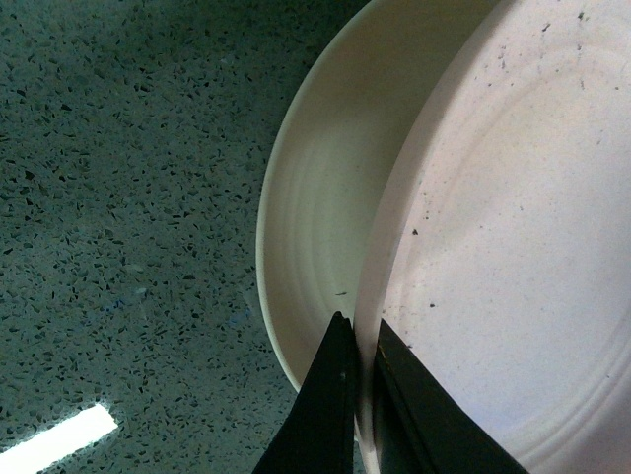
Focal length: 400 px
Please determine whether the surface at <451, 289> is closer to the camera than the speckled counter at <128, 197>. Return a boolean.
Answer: True
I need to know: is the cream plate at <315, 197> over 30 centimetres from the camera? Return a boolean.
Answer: False
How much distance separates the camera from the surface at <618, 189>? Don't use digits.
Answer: Fourteen centimetres.
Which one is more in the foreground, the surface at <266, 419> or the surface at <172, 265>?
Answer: The surface at <172, 265>.
